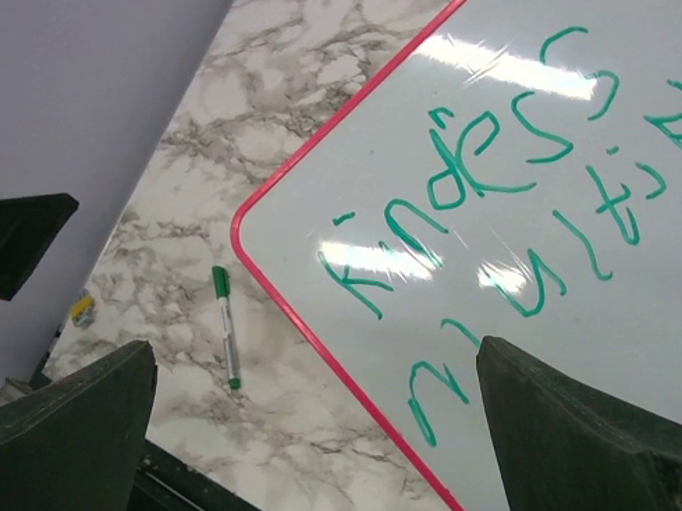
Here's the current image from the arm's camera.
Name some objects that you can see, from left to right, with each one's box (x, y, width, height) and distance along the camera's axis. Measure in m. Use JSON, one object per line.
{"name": "small yellow object", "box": [70, 291, 26, 36], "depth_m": 0.684}
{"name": "green and white marker", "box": [212, 266, 29, 124], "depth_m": 0.584}

